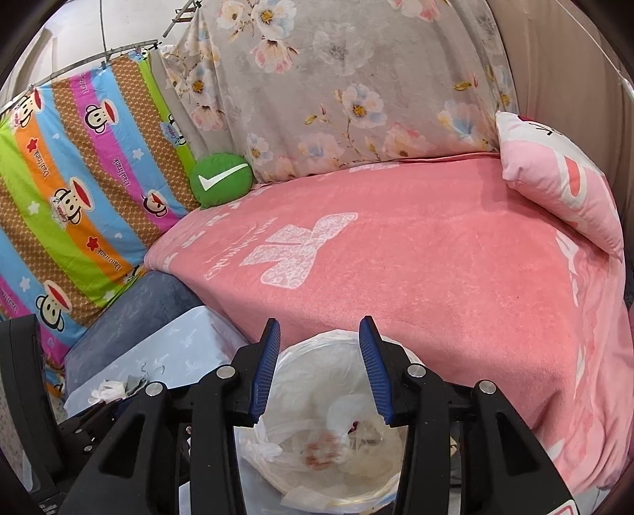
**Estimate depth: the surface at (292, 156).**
approx. 103.9 cm

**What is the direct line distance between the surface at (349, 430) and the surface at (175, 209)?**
approx. 124.8 cm

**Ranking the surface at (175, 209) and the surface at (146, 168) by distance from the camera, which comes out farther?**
the surface at (175, 209)

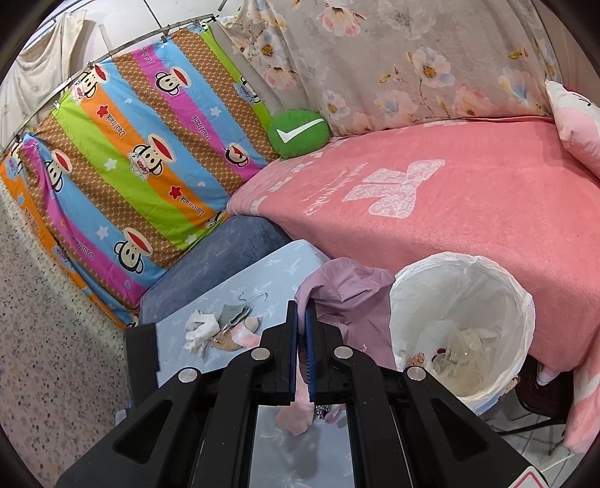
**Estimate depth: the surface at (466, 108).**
approx. 58.6 cm

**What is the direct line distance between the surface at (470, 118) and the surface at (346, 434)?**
approx. 103.5 cm

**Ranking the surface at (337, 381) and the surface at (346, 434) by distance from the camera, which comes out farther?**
the surface at (346, 434)

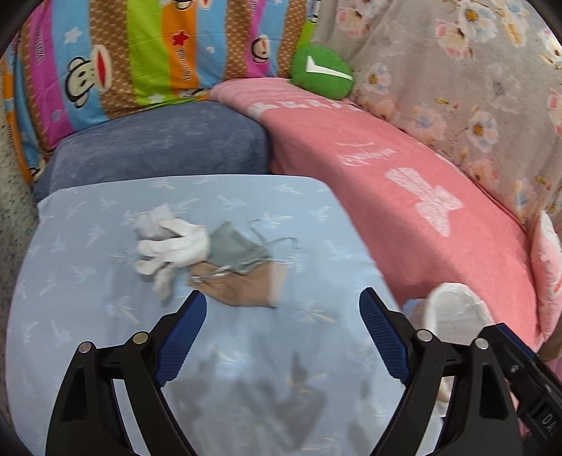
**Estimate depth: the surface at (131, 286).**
approx. 24.5 cm

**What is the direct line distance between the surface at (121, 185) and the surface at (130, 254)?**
approx. 19.3 cm

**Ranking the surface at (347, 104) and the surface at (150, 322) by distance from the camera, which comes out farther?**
the surface at (347, 104)

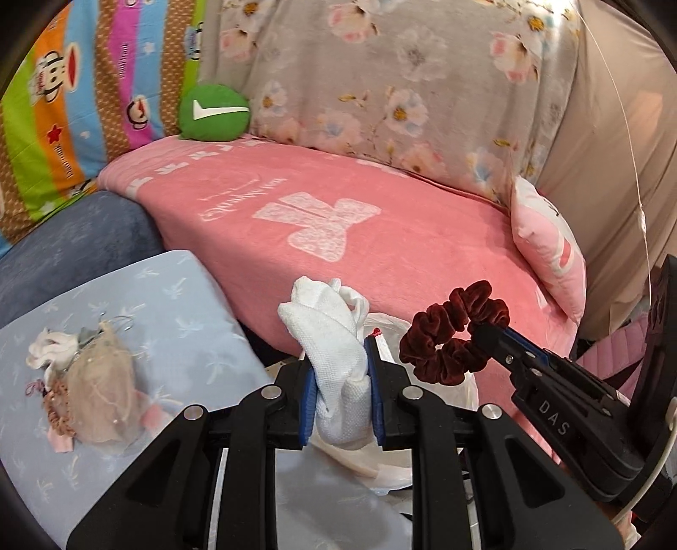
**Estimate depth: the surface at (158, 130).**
approx. 77.4 cm

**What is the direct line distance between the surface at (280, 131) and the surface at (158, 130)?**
approx. 57.1 cm

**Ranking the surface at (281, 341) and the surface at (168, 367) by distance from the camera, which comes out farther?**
the surface at (281, 341)

